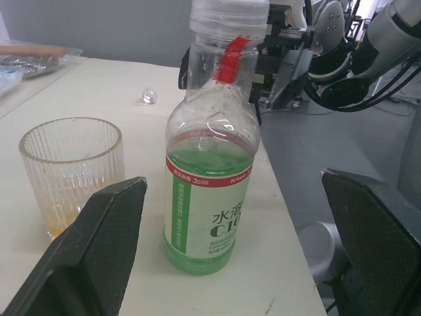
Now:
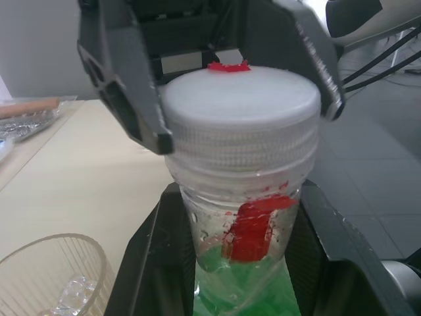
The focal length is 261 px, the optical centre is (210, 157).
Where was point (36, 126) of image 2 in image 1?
[43, 68]
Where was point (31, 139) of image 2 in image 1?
[36, 79]
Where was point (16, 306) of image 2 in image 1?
[50, 158]
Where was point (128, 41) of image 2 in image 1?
out of view
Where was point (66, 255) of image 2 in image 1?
[87, 135]
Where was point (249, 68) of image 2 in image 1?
out of view
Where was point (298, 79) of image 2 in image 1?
out of view
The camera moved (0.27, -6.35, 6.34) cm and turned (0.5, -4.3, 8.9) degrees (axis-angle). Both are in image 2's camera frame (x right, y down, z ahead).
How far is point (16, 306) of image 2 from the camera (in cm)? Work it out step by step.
Match in image 1: (50, 158)
Lens distortion: small
Corrected for the turn = (50, 158) rotated by (-0.5, 4.3, -8.9) degrees = (78, 182)
Parallax in y = 182 − 306 = -124 px
Pixels from centre = 182 − 157 = 25 px
Depth = (focal length × move down − pixels from centre × move ahead) / parallax = (261 × (-6.35) − 25 × 6.34) / (-124) = (-1657.35 − 158.5) / (-124) = -1815.85 / (-124) = 14.6 cm
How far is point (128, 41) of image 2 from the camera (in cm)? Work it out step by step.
Match in image 1: out of view, so can't triangulate
Depth ≈ 6.3 cm
